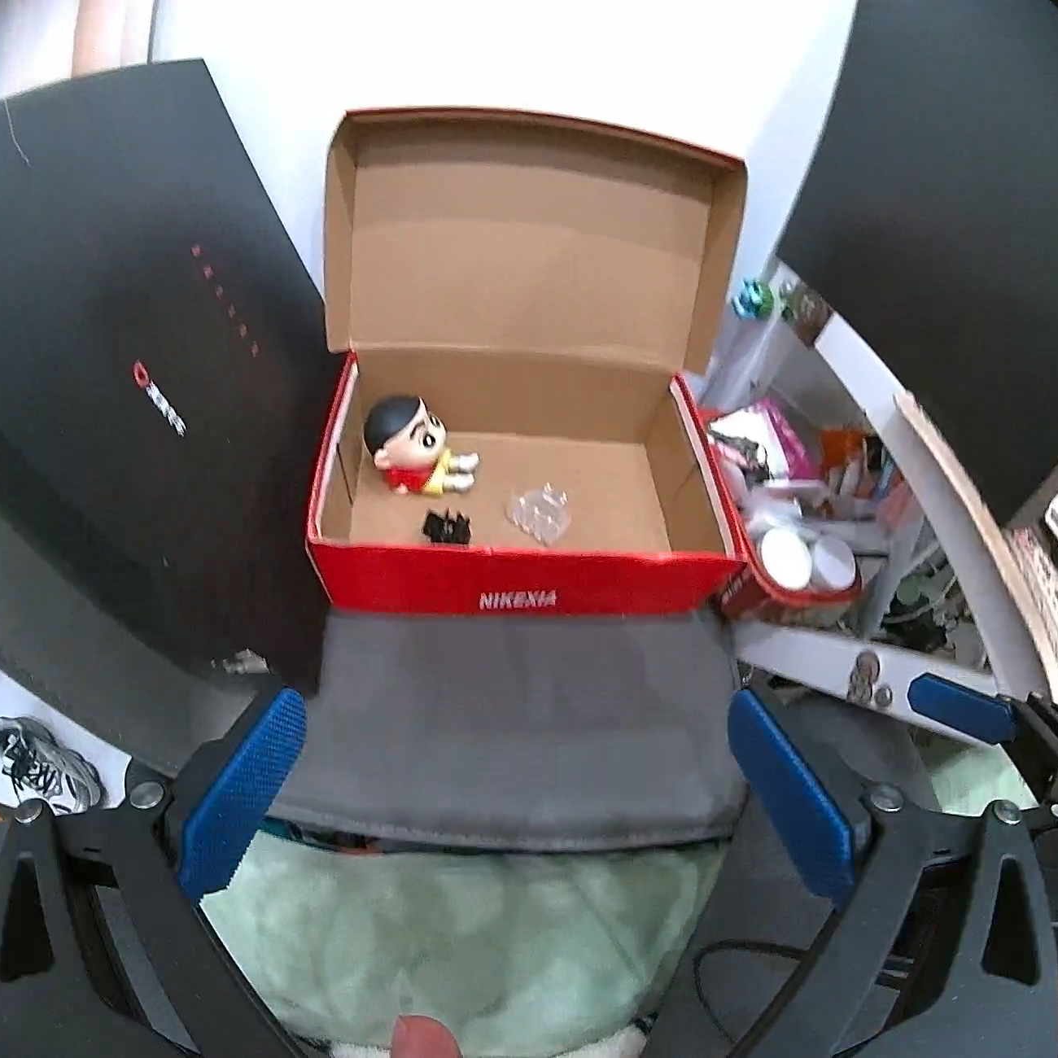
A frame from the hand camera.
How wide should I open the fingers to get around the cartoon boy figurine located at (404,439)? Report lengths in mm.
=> 72
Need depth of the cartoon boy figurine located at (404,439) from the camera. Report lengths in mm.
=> 402
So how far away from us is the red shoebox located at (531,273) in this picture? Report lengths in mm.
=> 383
